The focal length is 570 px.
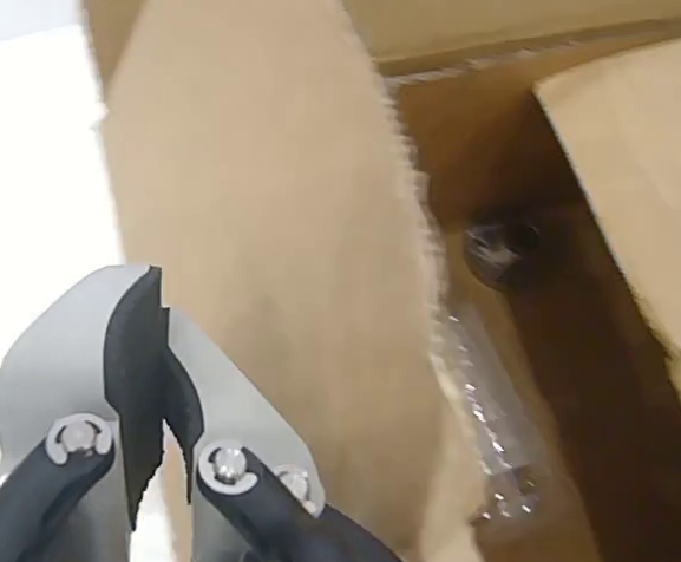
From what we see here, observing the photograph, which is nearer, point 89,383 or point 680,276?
point 89,383

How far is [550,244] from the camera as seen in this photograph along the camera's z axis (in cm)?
42.3

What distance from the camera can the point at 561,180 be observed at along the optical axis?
404 mm

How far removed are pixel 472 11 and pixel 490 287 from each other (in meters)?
0.191

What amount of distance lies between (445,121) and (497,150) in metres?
0.055

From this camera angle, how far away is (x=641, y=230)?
0.260 metres

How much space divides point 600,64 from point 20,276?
33.2 cm

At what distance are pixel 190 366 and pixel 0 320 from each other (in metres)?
0.279

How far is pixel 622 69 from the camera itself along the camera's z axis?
0.936ft

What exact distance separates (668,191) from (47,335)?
0.814ft

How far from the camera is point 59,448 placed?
0.258ft

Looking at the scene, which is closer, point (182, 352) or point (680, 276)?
point (182, 352)

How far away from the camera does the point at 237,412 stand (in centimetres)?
10.5

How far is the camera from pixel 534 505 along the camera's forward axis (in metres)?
0.355

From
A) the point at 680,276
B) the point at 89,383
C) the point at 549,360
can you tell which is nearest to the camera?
the point at 89,383

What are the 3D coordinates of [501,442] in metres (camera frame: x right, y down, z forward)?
(0.092, 0.095, 0.364)

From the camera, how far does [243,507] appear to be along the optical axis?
0.081 meters

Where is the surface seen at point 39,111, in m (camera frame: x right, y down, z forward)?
(-0.217, -0.129, 0.384)

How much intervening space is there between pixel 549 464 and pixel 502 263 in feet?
0.401

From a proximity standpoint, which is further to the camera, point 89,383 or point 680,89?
point 680,89

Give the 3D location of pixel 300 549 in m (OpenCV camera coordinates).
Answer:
(-0.005, 0.036, 0.076)

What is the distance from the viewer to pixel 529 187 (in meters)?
0.398

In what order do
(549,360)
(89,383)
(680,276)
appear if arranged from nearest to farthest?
(89,383) → (680,276) → (549,360)
